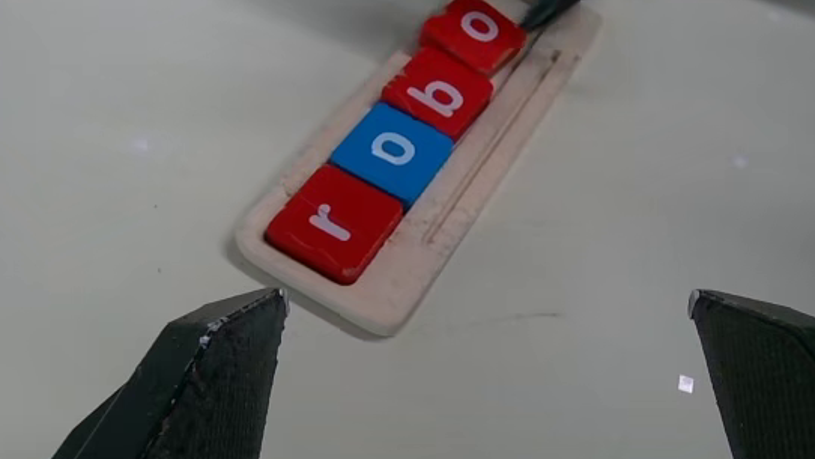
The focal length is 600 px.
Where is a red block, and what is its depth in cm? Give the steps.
Position in the image: (337, 220)
Endpoints: (291, 197), (378, 249)
Apparent span = √((378 - 291)² + (249 - 197)²) = 101 px
Actual span ≈ 3.1 cm
Depth = focal length × actual span / apparent span = 600 × 3.1 / 101 = 18.4 cm
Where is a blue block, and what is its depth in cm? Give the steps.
Position in the image: (397, 152)
Endpoints: (355, 128), (433, 176)
Apparent span = √((433 - 355)² + (176 - 128)²) = 92 px
Actual span ≈ 3.0 cm
Depth = focal length × actual span / apparent span = 600 × 3.0 / 92 = 19.6 cm
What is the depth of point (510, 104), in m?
0.21
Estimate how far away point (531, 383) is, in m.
0.17
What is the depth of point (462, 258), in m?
0.18
